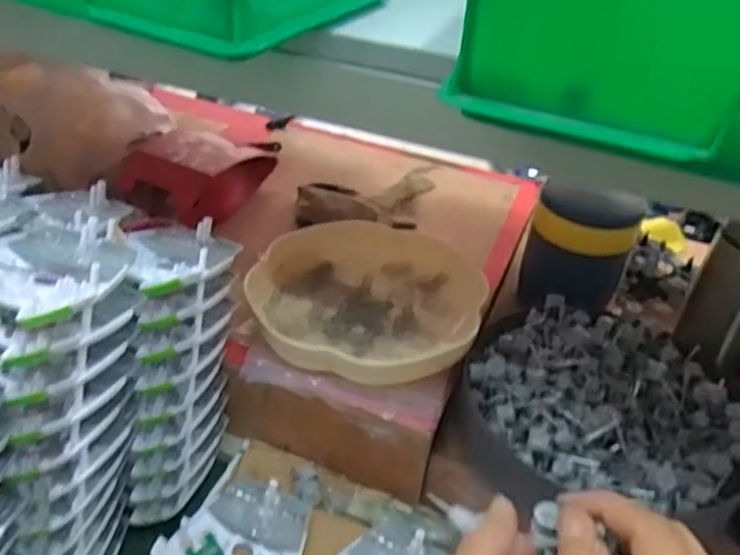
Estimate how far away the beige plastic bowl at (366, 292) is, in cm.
64.0
